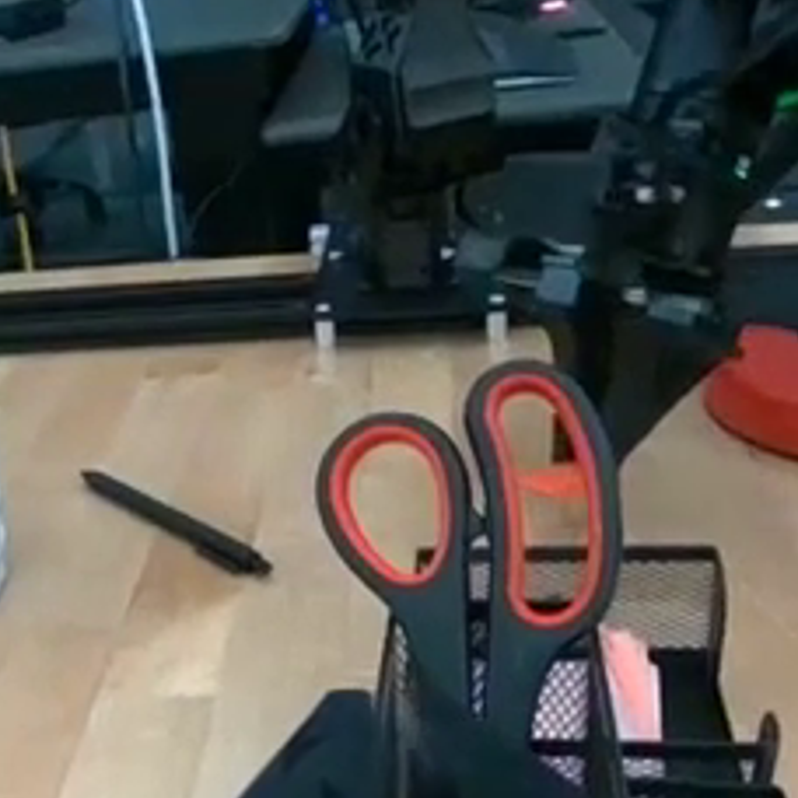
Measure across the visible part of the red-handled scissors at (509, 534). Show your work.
Physical size ≈ 6.4 cm
Opposite edges: (394, 610), (614, 466)
Size in the image = sqrt((614 - 394)^2 + (610 - 466)^2) = 263 px
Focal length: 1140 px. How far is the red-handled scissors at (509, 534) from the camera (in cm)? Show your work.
Depth = focal length * physical size / size in the image = 1140 * 6.4 / 263 = 27.7 cm
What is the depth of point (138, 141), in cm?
100.0
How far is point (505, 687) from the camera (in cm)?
27.0
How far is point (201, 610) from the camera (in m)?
0.48
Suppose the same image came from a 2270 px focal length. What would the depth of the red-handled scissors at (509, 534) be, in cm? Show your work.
Depth = focal length * physical size / size in the image = 2270 * 6.4 / 263 = 55.2 cm
